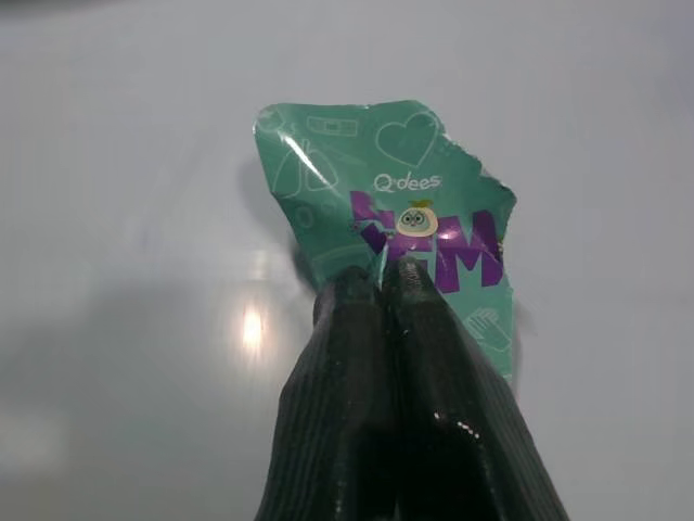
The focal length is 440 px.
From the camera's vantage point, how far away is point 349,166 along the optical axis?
0.12 metres

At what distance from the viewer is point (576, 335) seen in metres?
0.12

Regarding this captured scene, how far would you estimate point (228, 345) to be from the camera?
121 mm

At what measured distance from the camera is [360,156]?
4.80 inches

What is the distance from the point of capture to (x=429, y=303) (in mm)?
75

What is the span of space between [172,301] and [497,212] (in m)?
0.10

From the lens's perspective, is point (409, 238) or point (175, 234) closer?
point (409, 238)

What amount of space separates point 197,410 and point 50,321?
5.6 centimetres

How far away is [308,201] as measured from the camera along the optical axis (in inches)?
4.49

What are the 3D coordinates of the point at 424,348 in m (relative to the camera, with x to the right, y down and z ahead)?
(0.011, 0.014, 0.065)

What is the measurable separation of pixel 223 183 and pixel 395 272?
0.10 meters

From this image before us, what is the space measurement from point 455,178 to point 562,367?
0.190ft

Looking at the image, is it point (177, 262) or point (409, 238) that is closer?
point (409, 238)

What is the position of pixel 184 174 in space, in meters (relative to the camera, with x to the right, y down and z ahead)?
(-0.063, -0.032, 0.169)

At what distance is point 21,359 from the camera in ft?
0.40

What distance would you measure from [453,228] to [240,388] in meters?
0.07

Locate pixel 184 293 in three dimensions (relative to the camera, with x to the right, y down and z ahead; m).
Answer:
(-0.049, 0.011, 0.133)

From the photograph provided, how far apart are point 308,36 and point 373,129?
155 mm

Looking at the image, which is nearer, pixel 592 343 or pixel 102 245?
pixel 592 343

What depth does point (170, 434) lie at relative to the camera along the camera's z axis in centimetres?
10.6

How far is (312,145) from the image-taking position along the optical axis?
11.8 cm
